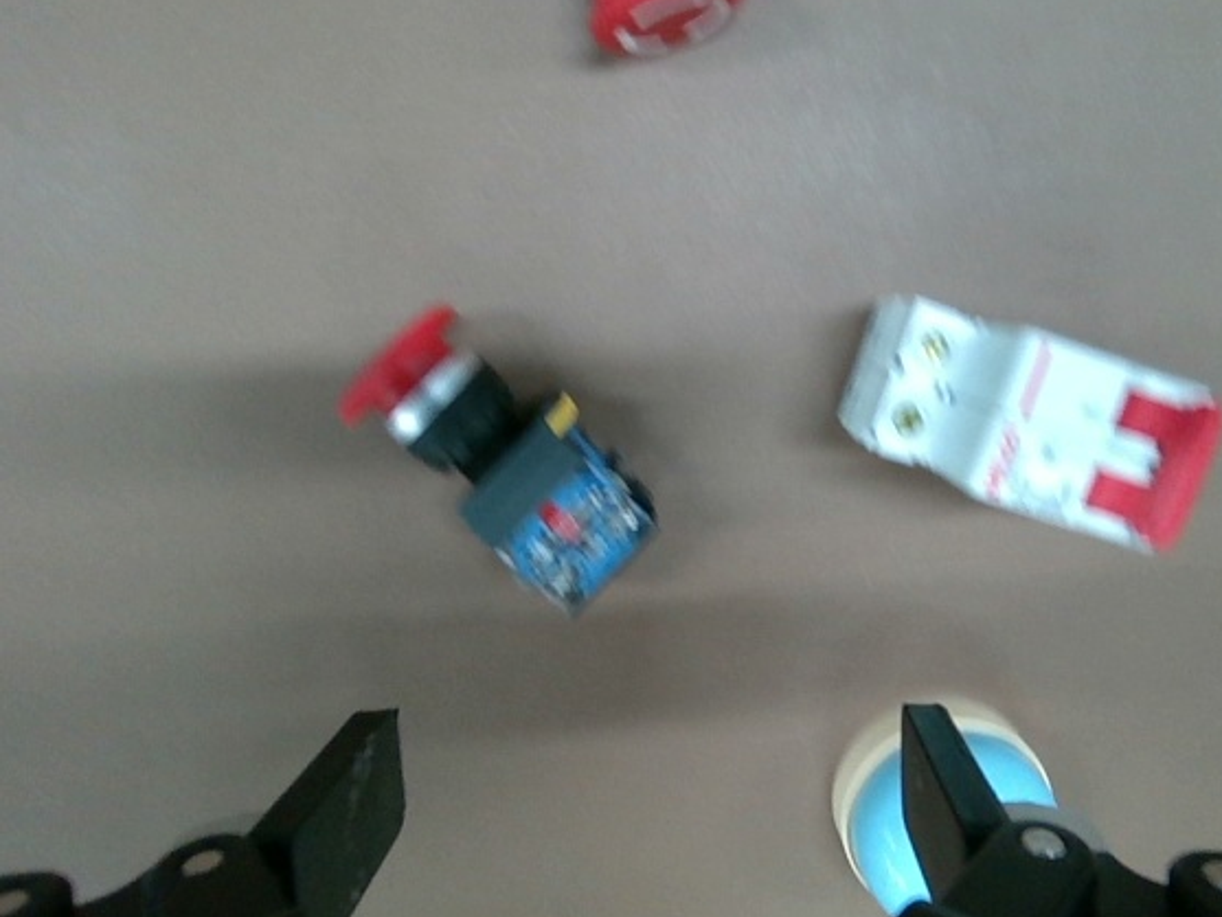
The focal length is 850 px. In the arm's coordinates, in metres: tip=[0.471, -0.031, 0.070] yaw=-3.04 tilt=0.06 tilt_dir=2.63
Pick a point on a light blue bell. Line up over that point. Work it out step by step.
Light blue bell: pixel (878, 836)
Going straight down, the gripper lands at: (652, 583)
Error right in the image ≈ 0.059 m
Error up in the image ≈ -0.063 m
Image right, in the arm's axes = (cos(yaw), sin(yaw)) = (cos(-3.04), sin(-3.04)) = (-0.995, -0.101)
Image up, in the arm's axes = (-sin(yaw), cos(yaw)) = (0.101, -0.995)
Move = error right * image right + error up * image up = 0.059 * (-0.995, -0.101) + (-0.063) * (0.101, -0.995) = (-0.065, 0.057) m
Target = tip + move = (0.471, -0.031) + (-0.065, 0.057) = (0.406, 0.026) m
Distance to move = sqrt((-0.065)^2 + 0.057^2) = 0.086 m
Lined up before the move (within 0.02 m)? 0.086 >= 0.02, so no
